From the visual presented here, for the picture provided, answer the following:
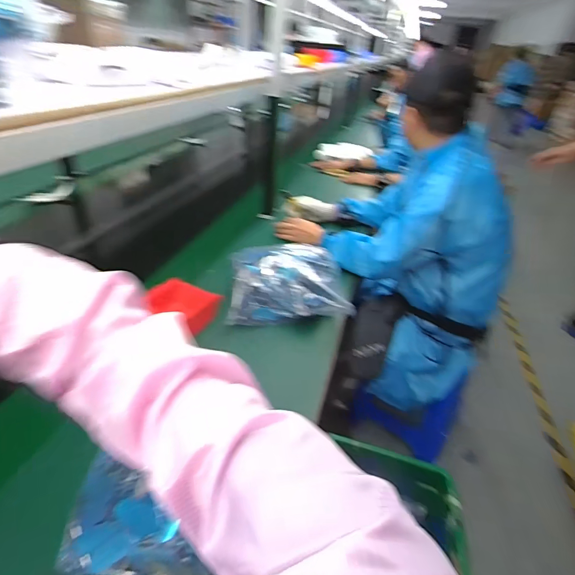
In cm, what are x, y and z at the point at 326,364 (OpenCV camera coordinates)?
(7.8, 15.4, 72.7)

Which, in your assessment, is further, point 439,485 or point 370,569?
point 439,485

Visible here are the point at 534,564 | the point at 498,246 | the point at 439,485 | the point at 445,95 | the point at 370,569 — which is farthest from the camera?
the point at 534,564

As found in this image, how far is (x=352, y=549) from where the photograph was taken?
18.7cm

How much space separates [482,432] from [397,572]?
1.442 meters

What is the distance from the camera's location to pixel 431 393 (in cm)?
109.9

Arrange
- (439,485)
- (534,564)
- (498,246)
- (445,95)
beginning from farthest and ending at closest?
(534,564), (498,246), (445,95), (439,485)

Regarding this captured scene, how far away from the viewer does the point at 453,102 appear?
2.931 feet

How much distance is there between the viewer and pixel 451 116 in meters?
0.913

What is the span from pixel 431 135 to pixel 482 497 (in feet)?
4.208

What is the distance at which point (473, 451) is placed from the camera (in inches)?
54.51

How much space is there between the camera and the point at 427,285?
3.366 feet

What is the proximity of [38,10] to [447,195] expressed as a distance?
2.758 ft

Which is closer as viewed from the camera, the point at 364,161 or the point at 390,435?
the point at 390,435

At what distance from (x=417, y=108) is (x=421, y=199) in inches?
9.61

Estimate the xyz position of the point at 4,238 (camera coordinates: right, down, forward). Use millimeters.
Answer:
(-979, -169, 1256)

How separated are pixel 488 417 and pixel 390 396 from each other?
0.561 meters

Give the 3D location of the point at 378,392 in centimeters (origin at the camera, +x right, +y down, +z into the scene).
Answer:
(27.3, 31.5, 109.6)

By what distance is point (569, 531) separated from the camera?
1170mm

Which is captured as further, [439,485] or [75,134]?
[75,134]

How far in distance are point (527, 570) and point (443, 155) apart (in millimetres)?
1378

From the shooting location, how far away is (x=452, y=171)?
2.956 ft

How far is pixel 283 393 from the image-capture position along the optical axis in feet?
2.331
